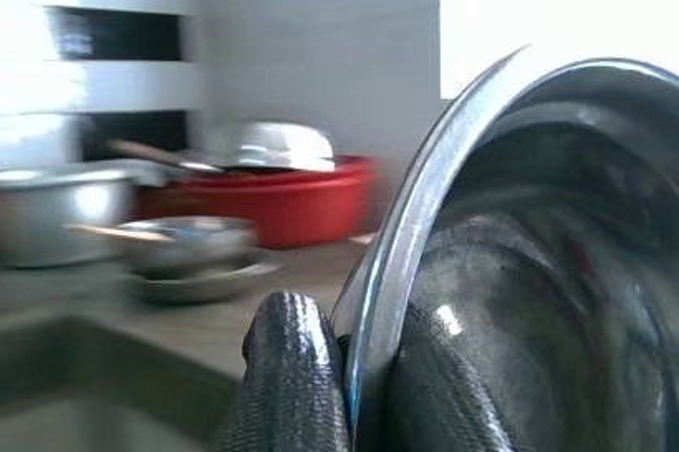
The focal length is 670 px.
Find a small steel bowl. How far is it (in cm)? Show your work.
Position in the image: (199, 242)
Edges: (123, 251), (255, 239)
Size in pixels = sqrt((255 - 123)^2 + (251 - 239)^2) = 133 px
True size ≈ 13.8 cm
Depth = focal length * true size / size in pixels = 670 * 13.8 / 133 = 69.5 cm
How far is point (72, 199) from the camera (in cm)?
87.2
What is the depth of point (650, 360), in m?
0.162
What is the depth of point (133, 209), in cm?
94.9
